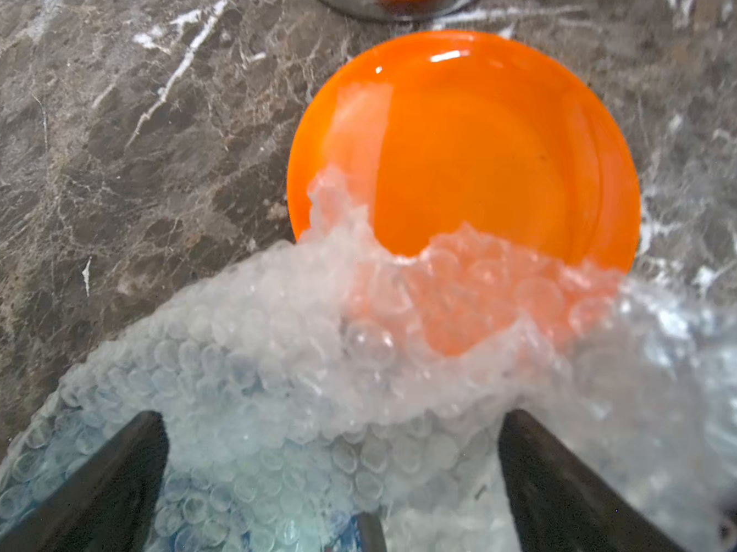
Q: How far left or right should I steer the arm to line up with the orange plate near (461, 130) in cm?
A: right 7
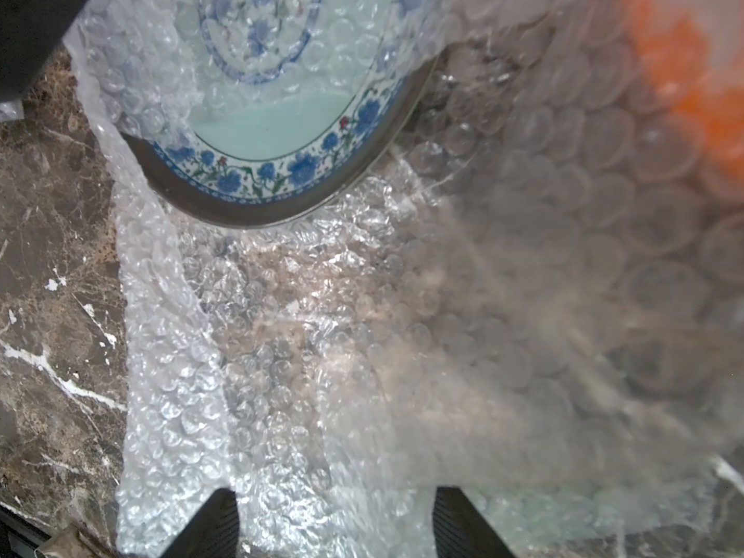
Q: How far left or right should I steer the arm to line up with the bubble wrap sheet near (546, 313) in cm?
A: right 7
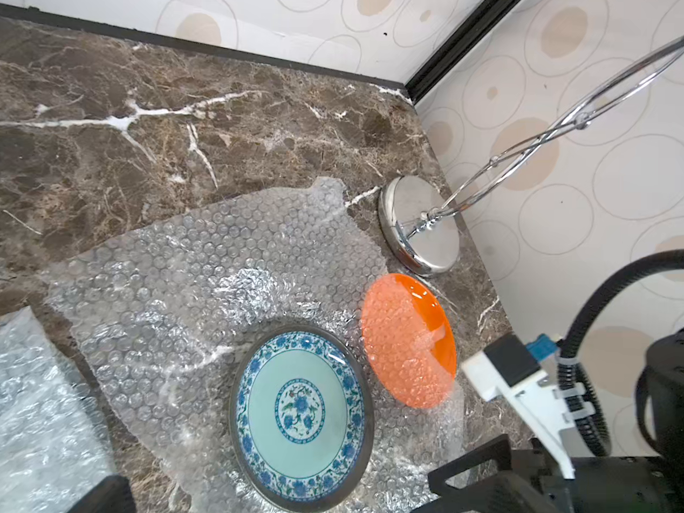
Q: How far left or right should I steer the arm to line up with the orange plate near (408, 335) in cm?
A: right 12
